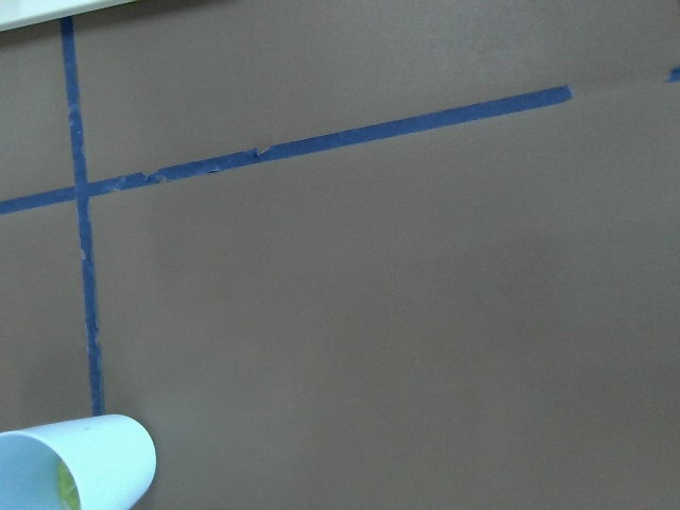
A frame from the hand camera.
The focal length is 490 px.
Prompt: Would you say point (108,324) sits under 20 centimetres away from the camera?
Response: no

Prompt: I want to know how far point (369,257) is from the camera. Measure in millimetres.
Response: 301 millimetres

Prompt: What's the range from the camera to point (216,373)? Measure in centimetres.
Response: 31.3 centimetres

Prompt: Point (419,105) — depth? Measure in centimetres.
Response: 30.3 centimetres

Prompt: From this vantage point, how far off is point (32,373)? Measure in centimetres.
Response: 33.6 centimetres

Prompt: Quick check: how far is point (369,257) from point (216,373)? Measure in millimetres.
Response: 122 millimetres

